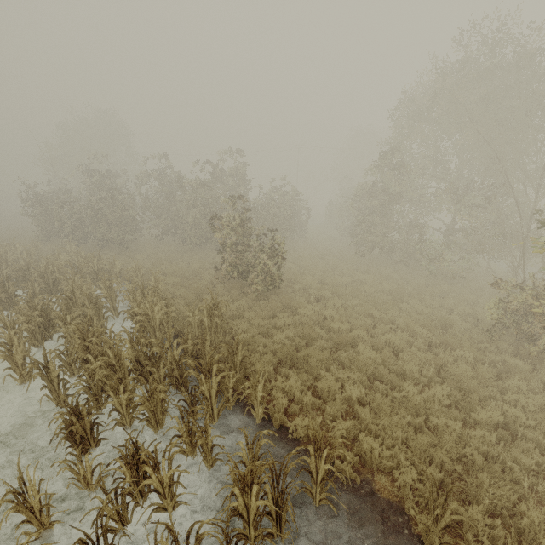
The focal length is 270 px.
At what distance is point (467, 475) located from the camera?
4.70m

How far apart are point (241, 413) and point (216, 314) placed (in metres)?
3.18

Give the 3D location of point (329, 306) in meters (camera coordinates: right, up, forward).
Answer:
(2.39, -1.42, 11.52)

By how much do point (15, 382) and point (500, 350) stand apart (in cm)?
1476

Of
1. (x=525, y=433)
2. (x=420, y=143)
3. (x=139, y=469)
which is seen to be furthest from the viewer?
(x=420, y=143)

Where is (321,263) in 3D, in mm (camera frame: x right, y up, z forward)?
(3234, 591, 18000)

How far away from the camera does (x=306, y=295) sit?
12.6 m

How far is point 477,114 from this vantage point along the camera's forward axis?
12.9 m

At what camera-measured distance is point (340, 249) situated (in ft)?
68.6

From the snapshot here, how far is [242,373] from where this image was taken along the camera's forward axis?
23.5 ft

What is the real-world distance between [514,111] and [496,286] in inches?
396

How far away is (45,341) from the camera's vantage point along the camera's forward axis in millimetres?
9219

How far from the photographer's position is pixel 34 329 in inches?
347

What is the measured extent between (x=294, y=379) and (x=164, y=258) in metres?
14.8

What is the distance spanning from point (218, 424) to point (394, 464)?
3.71 m

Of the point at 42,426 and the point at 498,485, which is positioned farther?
the point at 42,426

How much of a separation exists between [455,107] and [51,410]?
64.6ft

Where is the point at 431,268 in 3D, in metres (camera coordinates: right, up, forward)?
(8.93, 0.22, 15.32)

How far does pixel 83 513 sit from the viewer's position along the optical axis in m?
4.71

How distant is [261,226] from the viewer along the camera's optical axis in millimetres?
12750

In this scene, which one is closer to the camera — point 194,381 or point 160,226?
point 194,381

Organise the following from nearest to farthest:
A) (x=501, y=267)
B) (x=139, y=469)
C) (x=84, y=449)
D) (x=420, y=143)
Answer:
(x=139, y=469), (x=84, y=449), (x=420, y=143), (x=501, y=267)

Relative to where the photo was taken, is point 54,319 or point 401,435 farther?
point 54,319
